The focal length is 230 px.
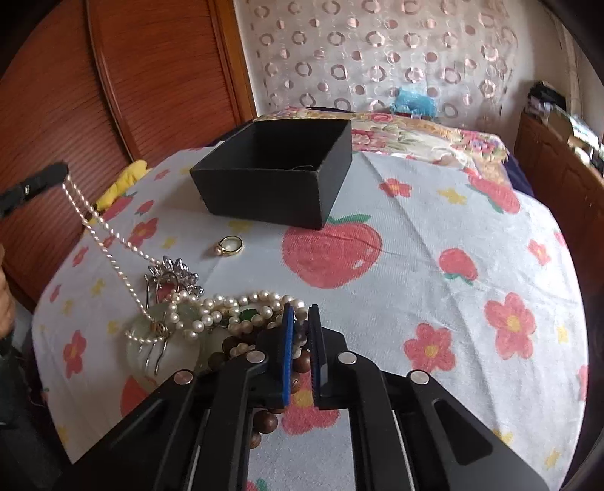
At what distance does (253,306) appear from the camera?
0.142 meters

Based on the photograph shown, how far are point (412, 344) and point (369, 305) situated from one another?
3.9 centimetres

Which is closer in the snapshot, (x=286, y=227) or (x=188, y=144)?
(x=286, y=227)

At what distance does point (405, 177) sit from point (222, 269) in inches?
8.39

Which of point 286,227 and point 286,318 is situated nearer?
point 286,318

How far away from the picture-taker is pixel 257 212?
0.672 ft

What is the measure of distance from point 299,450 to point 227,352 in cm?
7.0

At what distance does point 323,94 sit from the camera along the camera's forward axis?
1.714 meters

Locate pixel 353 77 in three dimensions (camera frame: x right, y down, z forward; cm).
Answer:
(43.7, -147.1, 149.3)

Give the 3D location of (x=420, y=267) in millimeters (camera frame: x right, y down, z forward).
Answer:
(89, 9, 157)

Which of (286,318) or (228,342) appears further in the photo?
(228,342)

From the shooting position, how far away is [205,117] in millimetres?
979

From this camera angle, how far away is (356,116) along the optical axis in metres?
1.139

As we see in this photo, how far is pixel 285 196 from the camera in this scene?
177 mm

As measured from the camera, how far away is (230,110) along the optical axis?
3.680 feet

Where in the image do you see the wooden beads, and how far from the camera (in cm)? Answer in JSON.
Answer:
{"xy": [302, 361], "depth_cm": 11.1}

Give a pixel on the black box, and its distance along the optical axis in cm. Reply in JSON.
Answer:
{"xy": [272, 189], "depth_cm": 17.7}

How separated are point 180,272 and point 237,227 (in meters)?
0.071

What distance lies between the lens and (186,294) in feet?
0.494
